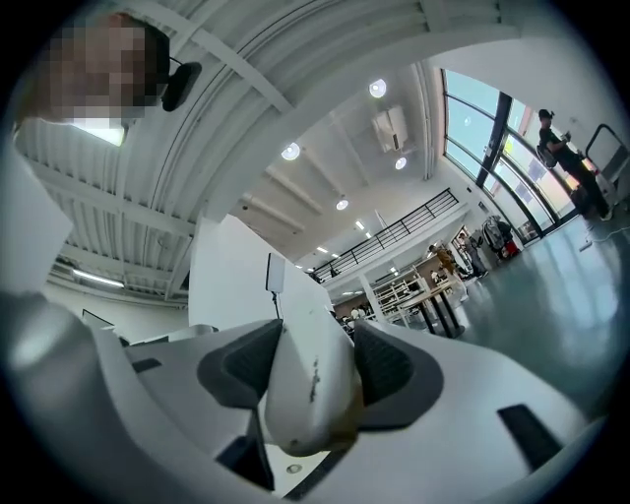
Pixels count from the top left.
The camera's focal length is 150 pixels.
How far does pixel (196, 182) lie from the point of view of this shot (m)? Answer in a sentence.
Pixel (196, 182) sits about 1.42 m away.
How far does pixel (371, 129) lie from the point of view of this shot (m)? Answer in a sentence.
Pixel (371, 129) sits about 4.27 m away.
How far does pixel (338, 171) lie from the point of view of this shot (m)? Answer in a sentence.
Pixel (338, 171) sits about 5.73 m away.
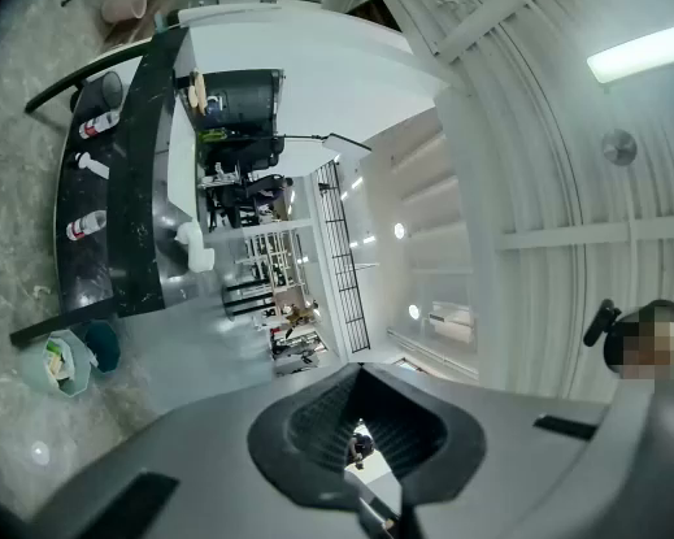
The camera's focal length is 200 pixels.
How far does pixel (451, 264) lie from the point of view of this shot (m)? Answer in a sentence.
Pixel (451, 264) sits about 5.71 m away.
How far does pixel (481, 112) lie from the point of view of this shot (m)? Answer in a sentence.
Pixel (481, 112) sits about 1.24 m away.
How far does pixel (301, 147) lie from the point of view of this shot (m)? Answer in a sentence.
Pixel (301, 147) sits about 3.39 m away.
